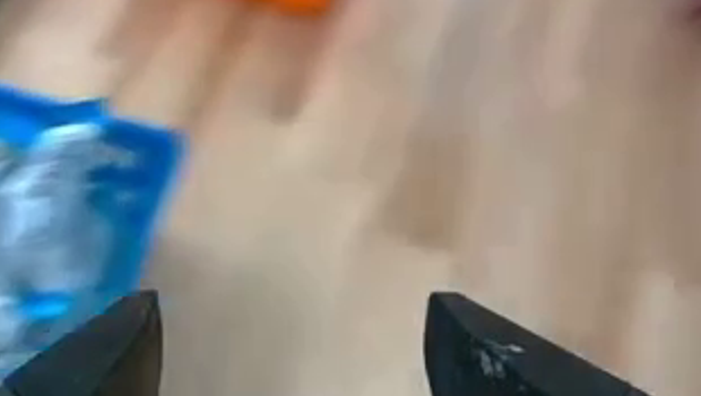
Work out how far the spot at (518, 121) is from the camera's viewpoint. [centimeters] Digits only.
41.1
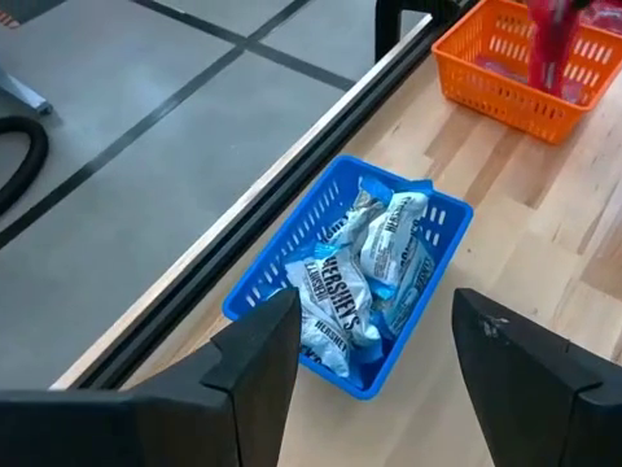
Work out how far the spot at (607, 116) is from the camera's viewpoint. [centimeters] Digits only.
38.6
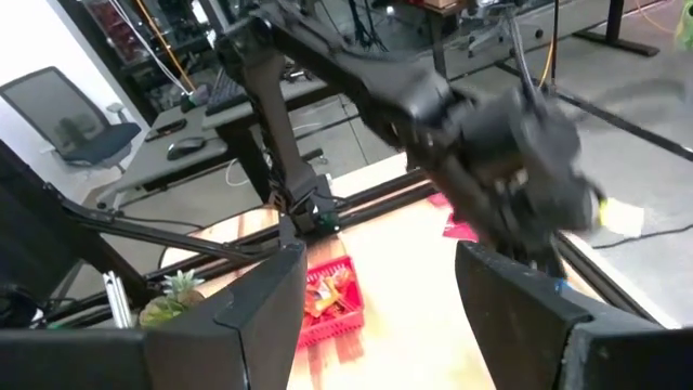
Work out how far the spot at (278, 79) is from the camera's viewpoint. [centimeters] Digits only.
49.0
